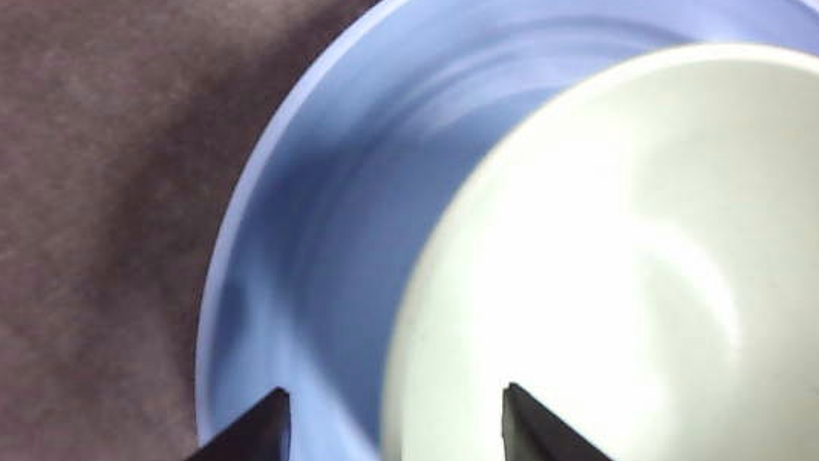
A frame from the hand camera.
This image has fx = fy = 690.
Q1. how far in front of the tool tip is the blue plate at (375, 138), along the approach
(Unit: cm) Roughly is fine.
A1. ~6 cm

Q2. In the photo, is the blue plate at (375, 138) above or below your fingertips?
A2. Above

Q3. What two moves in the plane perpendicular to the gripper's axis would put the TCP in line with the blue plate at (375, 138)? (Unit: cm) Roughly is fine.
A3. Left: 1 cm; up: 4 cm

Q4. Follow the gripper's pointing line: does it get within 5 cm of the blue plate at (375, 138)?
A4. Yes

